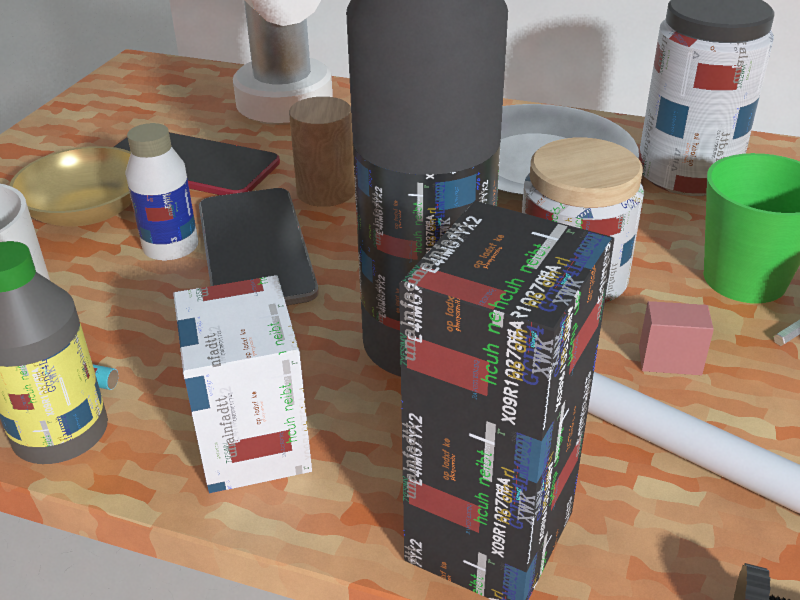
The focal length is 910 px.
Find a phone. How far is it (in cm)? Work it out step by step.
Pixel: (257, 242)
Opposite edges: (206, 257), (304, 243)
Size in the image = sqrt((304 - 206)^2 + (257 - 243)^2) = 99 px
True size: about 7.7 cm
Distance = focal length * true size / size in the image = 910 * 7.7 / 99 = 70.8 cm
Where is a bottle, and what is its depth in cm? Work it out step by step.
Pixel: (160, 194)
Opposite edges: (146, 124), (172, 258)
Size in the image = sqrt((172 - 146)^2 + (258 - 124)^2) = 136 px
True size: about 10.5 cm
Distance = focal length * true size / size in the image = 910 * 10.5 / 136 = 70.3 cm
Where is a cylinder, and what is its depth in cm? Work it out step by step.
Pixel: (322, 150)
Opposite edges: (318, 97), (327, 205)
Size in the image = sqrt((327 - 318)^2 + (205 - 97)^2) = 108 px
True size: about 9.0 cm
Distance = focal length * true size / size in the image = 910 * 9.0 / 108 = 75.8 cm
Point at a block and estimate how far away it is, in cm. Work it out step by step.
Pixel: (675, 338)
Opposite edges: (641, 335), (710, 340)
Size in the image = sqrt((710 - 641)^2 + (340 - 335)^2) = 69 px
True size: about 4.3 cm
Distance = focal length * true size / size in the image = 910 * 4.3 / 69 = 56.7 cm
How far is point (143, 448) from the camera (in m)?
0.556
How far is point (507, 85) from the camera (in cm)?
106.5
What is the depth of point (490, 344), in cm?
36.8
